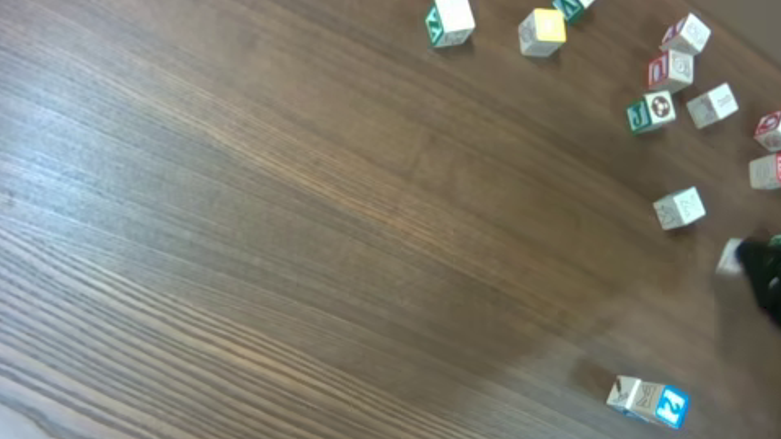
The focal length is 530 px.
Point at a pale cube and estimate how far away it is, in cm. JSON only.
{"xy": [450, 18], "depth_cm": 45.4}
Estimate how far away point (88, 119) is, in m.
0.393
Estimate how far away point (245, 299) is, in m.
0.415
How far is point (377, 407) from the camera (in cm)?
43.8
